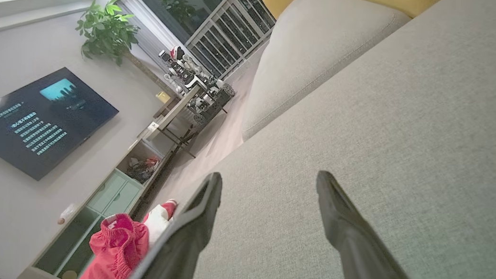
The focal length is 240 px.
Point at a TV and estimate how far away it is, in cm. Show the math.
Location: (36, 120)
Edges: (14, 91), (67, 155)
Span in the image = sqrt((67 - 14)^2 + (155 - 91)^2) = 83 px
Real span ≈ 76.5 cm
Depth = focal length * real span / span in the image = 240 * 76.5 / 83 = 221.2 cm
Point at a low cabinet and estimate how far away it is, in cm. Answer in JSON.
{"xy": [102, 202], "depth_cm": 197.7}
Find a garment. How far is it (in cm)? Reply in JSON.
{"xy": [112, 249], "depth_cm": 42.5}
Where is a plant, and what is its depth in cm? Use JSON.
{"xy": [107, 30], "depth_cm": 314.2}
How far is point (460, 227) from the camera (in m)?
0.15
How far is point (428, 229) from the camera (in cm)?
16.1
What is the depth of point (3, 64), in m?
2.16
